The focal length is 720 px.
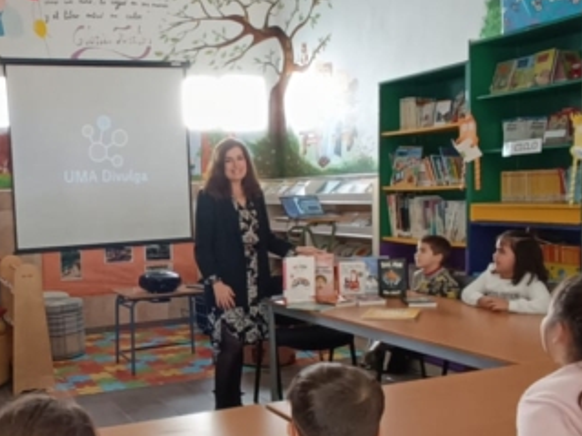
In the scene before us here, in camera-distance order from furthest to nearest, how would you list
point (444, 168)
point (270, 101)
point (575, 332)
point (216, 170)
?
1. point (270, 101)
2. point (444, 168)
3. point (216, 170)
4. point (575, 332)

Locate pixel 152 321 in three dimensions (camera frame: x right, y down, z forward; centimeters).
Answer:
(-137, 102, 690)

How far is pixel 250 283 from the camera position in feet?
12.4

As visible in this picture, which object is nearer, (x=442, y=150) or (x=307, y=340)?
(x=307, y=340)

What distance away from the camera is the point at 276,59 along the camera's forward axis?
7.50 metres

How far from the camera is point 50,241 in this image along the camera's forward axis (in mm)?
5897

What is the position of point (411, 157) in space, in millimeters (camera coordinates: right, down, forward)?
(830, -423, 5567)

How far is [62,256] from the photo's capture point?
6.48 metres

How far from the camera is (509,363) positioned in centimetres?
267

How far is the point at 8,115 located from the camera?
19.1 ft

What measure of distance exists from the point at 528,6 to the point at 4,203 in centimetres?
435

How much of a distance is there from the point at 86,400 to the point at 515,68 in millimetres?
3388

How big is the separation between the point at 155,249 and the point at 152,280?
3.86ft

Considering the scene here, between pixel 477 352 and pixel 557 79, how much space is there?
227 centimetres

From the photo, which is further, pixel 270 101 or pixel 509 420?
pixel 270 101

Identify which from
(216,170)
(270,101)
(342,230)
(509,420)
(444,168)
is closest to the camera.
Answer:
(509,420)

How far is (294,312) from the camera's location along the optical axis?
3.64 metres

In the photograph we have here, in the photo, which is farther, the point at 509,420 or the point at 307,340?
the point at 307,340

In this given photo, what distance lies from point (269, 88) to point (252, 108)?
26 cm

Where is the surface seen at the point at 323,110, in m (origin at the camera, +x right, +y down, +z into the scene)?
(0.25, -0.97, 6.86)

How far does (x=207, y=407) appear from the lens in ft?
14.3

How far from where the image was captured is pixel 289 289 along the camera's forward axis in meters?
3.68

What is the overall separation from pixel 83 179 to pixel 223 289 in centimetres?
288
